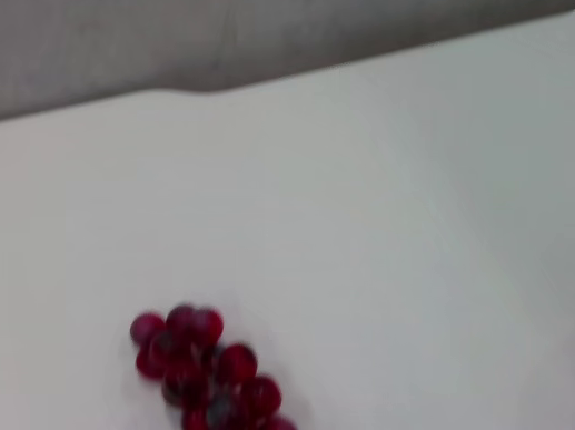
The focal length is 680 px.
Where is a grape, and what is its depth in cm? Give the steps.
Position in the image: (202, 362)
Edge pixels: (172, 407), (249, 347)
Size in the image = √((249 − 172)² + (407 − 347)²) = 98 px
Actual size ≈ 4.2 cm
Depth = focal length × actual size / size in the image = 680 × 4.2 / 98 = 29.1 cm
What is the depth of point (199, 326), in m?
0.308
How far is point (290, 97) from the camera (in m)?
0.480
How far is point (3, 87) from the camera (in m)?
0.455
